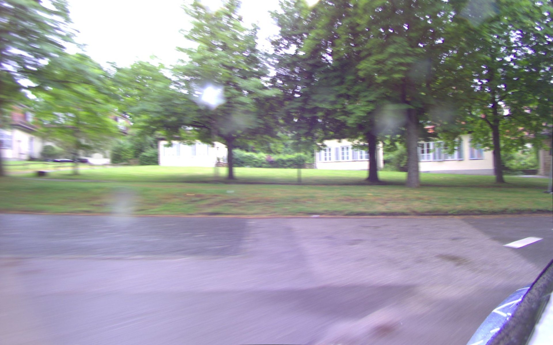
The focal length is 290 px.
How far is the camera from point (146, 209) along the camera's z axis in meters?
9.96

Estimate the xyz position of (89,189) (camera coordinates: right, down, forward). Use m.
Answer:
(-7.02, 0.76, 10.93)

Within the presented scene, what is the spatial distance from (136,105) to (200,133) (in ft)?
24.0

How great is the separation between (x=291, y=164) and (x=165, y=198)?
85.4 feet

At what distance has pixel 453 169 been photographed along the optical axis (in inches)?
1106

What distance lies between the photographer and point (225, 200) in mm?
10431

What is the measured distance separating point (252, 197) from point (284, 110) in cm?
750

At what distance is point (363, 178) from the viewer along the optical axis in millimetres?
19418

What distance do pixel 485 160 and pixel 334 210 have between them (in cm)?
2427

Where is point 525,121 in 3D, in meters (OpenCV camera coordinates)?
(18.28, -3.35, 20.67)

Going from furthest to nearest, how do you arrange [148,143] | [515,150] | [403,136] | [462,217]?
[148,143] → [515,150] → [403,136] → [462,217]

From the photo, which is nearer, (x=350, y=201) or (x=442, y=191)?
(x=350, y=201)

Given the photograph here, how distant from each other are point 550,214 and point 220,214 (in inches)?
458

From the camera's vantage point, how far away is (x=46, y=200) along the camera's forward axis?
10.3 metres

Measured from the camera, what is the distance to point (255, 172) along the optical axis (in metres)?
23.6

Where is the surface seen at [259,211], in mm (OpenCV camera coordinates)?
(-485, 1415, 9992)

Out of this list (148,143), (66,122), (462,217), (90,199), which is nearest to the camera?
(462,217)

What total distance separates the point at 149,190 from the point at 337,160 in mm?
26021

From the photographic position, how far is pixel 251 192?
36.3 ft

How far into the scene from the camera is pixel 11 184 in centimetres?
1104

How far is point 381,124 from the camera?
59.2 feet

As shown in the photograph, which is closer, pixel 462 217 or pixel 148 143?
pixel 462 217

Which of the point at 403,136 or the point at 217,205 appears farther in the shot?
the point at 403,136
